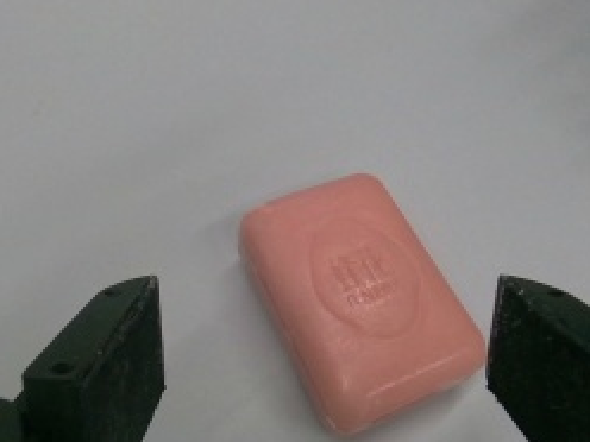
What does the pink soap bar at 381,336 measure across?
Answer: 53 mm
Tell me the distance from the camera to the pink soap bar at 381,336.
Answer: 150 mm
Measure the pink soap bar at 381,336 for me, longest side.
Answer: 75 mm
